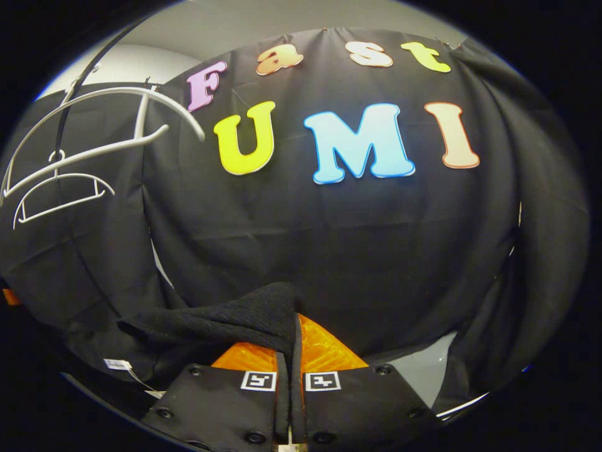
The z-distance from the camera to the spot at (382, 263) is 66cm.
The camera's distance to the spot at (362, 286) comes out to 70cm.
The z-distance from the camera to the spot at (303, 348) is 9cm.
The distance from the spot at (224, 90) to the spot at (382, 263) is 109cm.
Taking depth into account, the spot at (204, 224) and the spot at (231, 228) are 14cm apart.
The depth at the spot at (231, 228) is 77cm.
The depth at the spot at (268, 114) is 67cm.
